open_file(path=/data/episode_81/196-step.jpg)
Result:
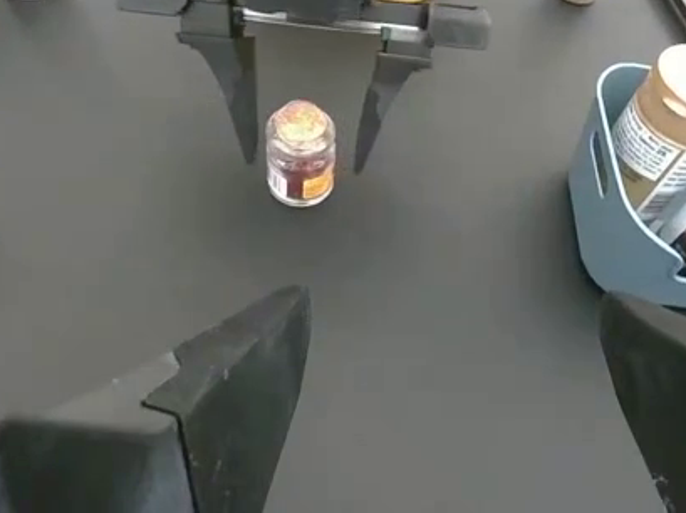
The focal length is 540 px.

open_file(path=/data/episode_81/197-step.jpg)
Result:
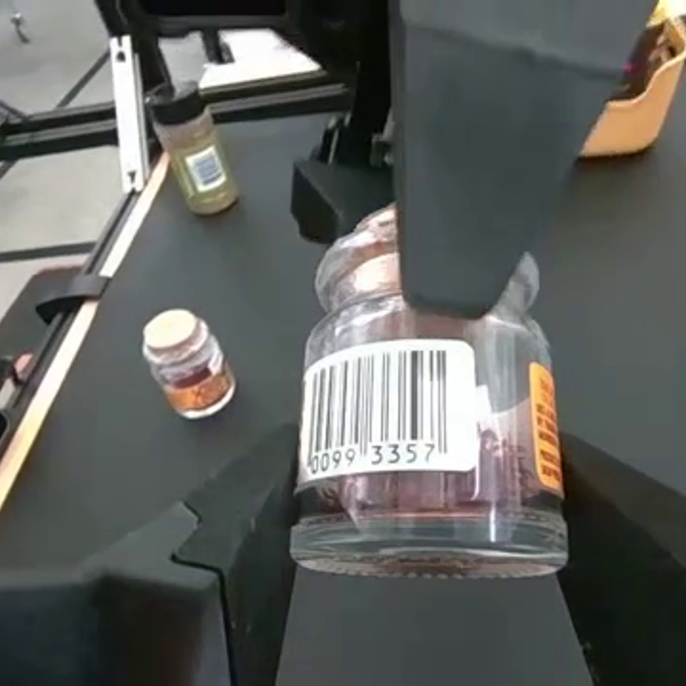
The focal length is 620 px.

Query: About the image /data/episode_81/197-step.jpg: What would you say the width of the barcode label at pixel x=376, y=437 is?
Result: About 1.8 centimetres
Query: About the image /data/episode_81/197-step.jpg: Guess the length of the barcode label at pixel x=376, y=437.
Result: About 2.6 centimetres
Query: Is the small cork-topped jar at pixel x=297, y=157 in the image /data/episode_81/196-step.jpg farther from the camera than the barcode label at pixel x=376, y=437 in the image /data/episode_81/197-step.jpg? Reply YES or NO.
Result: YES
